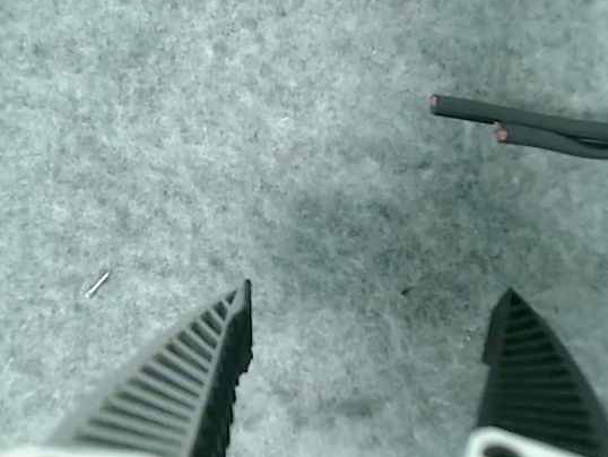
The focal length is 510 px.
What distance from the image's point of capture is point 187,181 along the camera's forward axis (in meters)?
0.125

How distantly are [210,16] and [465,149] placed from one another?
2.70 inches

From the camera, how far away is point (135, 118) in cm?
12.4

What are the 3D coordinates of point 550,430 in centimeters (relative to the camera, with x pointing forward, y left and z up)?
(8.3, -3.9, -3.2)

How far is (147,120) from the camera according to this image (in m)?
0.125

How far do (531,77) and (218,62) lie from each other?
0.073 meters

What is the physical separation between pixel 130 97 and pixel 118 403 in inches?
2.88

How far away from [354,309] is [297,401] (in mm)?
27

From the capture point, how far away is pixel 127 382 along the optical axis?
8.9 cm

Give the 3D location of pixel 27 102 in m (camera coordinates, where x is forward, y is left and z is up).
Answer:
(0.124, 0.067, 0.031)

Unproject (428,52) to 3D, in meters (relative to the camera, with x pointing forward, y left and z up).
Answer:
(0.121, -0.029, 0.041)

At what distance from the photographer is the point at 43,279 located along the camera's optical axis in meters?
0.128

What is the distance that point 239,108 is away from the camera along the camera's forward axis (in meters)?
0.124

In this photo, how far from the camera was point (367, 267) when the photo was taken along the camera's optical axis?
0.415 ft

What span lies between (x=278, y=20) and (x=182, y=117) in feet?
0.107

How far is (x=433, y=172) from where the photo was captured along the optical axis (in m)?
0.124

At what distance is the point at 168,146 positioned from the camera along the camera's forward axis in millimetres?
125

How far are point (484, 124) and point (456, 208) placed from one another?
0.021 meters
